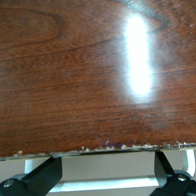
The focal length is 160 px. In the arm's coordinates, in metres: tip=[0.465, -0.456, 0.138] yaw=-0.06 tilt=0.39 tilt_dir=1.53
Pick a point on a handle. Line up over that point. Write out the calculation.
Handle: pixel (108, 183)
Where the gripper would land: (114, 154)
Offset right in the picture ≈ 0.001 m
Offset up in the picture ≈ -0.022 m
Picture right, in the arm's axes = (cos(yaw), sin(yaw)) = (cos(-0.06), sin(-0.06)) = (0.998, -0.060)
Picture up, in the arm's axes = (-sin(yaw), cos(yaw)) = (0.060, 0.998)
Move = offset right × picture right + offset up × picture up = 0.001 × (0.998, -0.060) + (-0.022) × (0.060, 0.998) = (0.000, -0.022) m
New position = tip + move = (0.465, -0.456) + (0.000, -0.022) = (0.465, -0.478) m
Distance to move = √(0.000² + (-0.022)²) = 0.022 m
Already lined up (within 0.02 m)? 0.022 ≥ 0.02, so no
